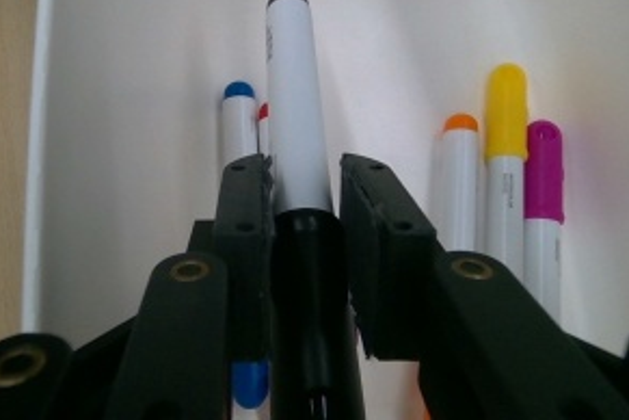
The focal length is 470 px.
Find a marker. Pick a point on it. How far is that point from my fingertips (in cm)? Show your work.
Where the fingertips would meet: at (302, 187), depth ≈ 11.2 cm
Marker: at (543, 174), depth ≈ 19.7 cm
Forward = object depth − fingertip depth = 19.7 − 11.2 = 8.5 cm
Right of the fingertips ≈ 10.8 cm
Down from the fingertips ≈ -0.1 cm
Straight-line distance = √(forward² + right² + down²) = √(8.5² + 10.8² + (-0.1)²) = 13.7 cm
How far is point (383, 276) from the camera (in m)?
0.071
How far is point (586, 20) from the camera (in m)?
0.198
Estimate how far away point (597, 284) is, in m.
0.192
